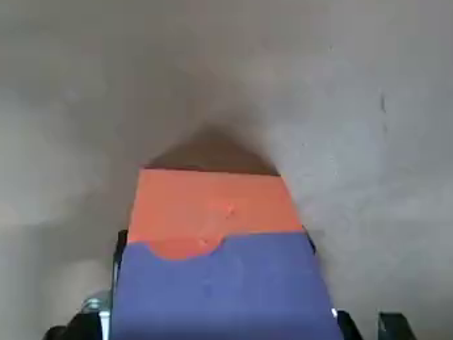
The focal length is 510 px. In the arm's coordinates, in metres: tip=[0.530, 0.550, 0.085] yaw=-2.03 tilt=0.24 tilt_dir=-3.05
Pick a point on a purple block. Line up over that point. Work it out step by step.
Purple block: at (223, 319)
Going straight down, the gripper lands at: (244, 320)
Gap right in the image ≈ -0.006 m
Gap up in the image ≈ 0.014 m
Image right, in the arm's axes = (cos(yaw), sin(yaw)) = (cos(-2.03), sin(-2.03)) = (-0.443, -0.896)
Image up, in the arm's axes = (-sin(yaw), cos(yaw)) = (0.896, -0.443)
Move = gap right × image right + gap up × image up = -0.006 × (-0.443, -0.896) + 0.014 × (0.896, -0.443) = (0.015, -0.001) m
Goal = tip + move = (0.530, 0.550) + (0.015, -0.001) = (0.545, 0.549) m
Length of the move = √(0.015² + (-0.001)²) = 0.015 m
Lined up before moving (within 0.02 m)? 0.015 < 0.02, so yes
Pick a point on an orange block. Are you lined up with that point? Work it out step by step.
Orange block: at (218, 208)
Going straight down, the gripper lands at: (244, 320)
Gap right in the image ≈ -0.006 m
Gap up in the image ≈ 0.016 m
Image right, in the arm's axes = (cos(yaw), sin(yaw)) = (cos(-2.03), sin(-2.03)) = (-0.443, -0.896)
Image up, in the arm's axes = (-sin(yaw), cos(yaw)) = (0.896, -0.443)
Move = gap right × image right + gap up × image up = -0.006 × (-0.443, -0.896) + 0.016 × (0.896, -0.443) = (0.017, -0.002) m
Goal = tip + move = (0.530, 0.550) + (0.017, -0.002) = (0.547, 0.548) m
Length of the move = √(0.017² + (-0.002)²) = 0.017 m
Lined up (within 0.02 m)? 0.017 < 0.02, so yes
